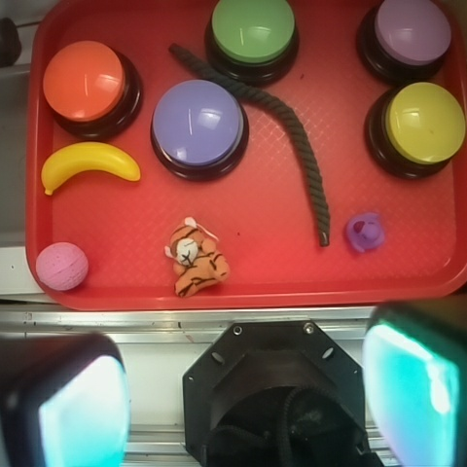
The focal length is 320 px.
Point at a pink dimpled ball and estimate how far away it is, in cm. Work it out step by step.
Pixel: (61, 266)
Edge pixels: (38, 278), (85, 255)
Size in pixels = √((85 - 38)² + (278 - 255)²) = 52 px
True size ≈ 4.4 cm
Depth = focal length · true size / size in pixels = 320 · 4.4 / 52 = 27.1 cm
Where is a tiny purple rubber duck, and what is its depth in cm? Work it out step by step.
Pixel: (366, 233)
Edge pixels: (346, 237), (383, 226)
Size in pixels = √((383 - 346)² + (237 - 226)²) = 39 px
True size ≈ 3.3 cm
Depth = focal length · true size / size in pixels = 320 · 3.3 / 39 = 27.1 cm
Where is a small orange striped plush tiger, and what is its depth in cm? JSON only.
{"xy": [196, 259], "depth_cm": 27.1}
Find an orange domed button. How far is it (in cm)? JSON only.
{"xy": [89, 83], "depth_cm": 26.7}
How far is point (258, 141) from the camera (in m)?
0.303
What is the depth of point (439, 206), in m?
0.303
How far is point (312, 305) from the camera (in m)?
0.293
